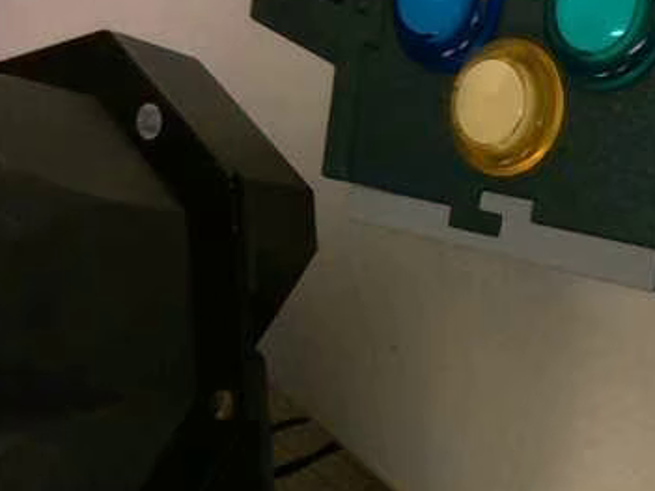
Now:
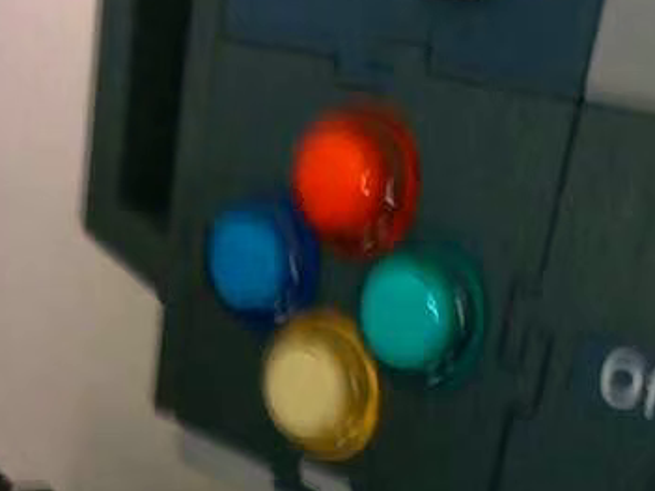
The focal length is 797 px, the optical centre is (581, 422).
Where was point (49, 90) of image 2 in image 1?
out of view
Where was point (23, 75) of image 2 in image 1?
out of view
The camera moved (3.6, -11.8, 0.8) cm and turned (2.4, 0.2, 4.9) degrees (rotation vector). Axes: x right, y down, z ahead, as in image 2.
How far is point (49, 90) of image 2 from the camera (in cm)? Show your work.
Same point in image 1: out of view, so can't triangulate
Depth ≈ 35.9 cm
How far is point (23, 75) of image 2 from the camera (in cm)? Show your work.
Same point in image 1: out of view, so can't triangulate
Depth ≈ 36.7 cm
